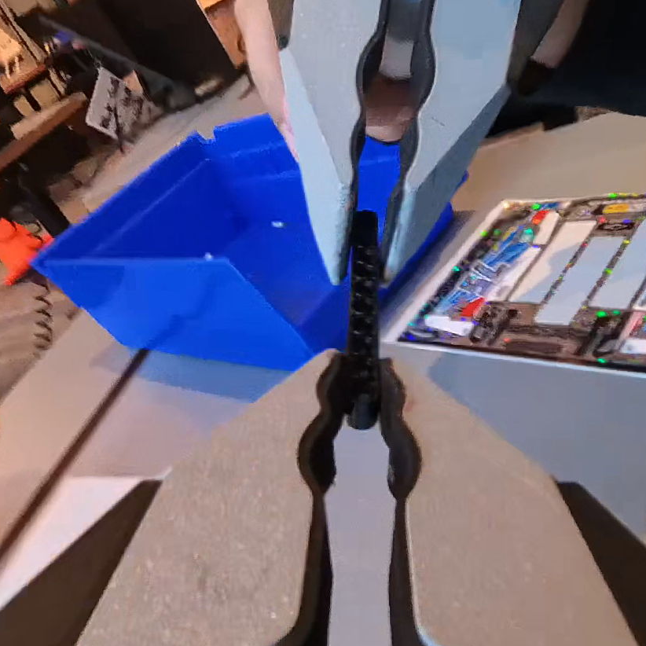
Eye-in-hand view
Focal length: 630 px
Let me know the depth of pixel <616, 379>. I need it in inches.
11.7 in or so.
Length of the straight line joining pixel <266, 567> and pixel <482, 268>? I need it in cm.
37.7 cm or so.
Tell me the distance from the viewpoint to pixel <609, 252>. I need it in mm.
Close to 381 mm.
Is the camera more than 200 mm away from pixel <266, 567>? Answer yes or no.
no
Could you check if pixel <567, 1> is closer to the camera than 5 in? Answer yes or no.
no
